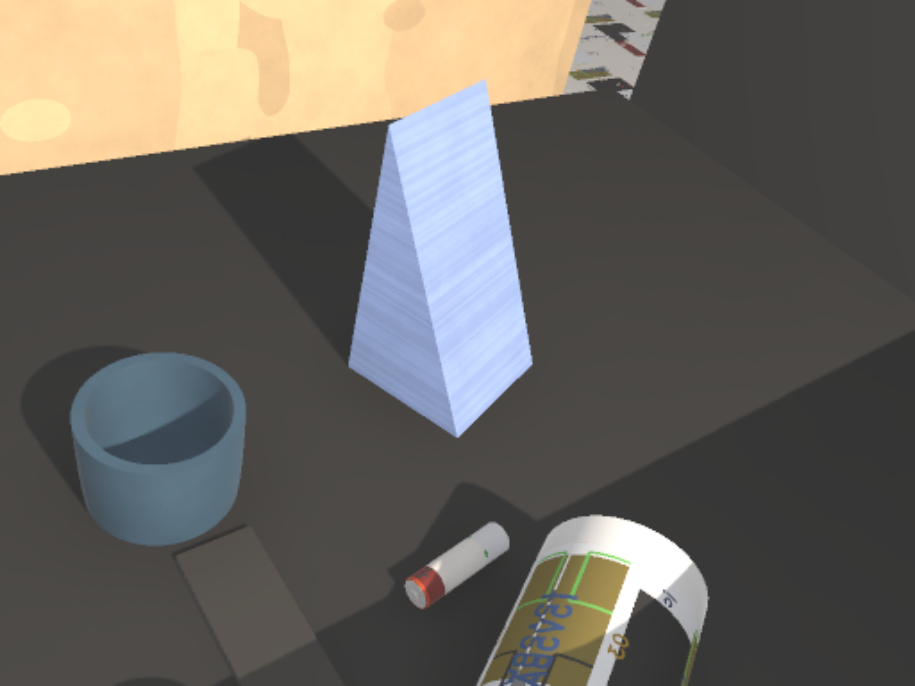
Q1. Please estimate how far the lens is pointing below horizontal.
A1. 41°

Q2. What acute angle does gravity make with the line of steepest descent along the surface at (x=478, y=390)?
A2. 27°

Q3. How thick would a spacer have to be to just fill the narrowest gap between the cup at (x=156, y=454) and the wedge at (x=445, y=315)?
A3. 83 millimeters

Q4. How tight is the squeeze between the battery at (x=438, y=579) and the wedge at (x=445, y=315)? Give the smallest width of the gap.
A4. 59 millimeters

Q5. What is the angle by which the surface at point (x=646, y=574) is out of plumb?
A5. 84°

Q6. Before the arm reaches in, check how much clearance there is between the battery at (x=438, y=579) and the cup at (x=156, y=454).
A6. 83 millimeters

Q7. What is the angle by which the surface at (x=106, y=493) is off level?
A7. 89°

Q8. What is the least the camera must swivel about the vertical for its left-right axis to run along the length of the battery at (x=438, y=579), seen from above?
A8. 43°

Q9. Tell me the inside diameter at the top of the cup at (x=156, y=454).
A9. 57 millimeters

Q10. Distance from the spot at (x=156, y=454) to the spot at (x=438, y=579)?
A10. 139 millimeters

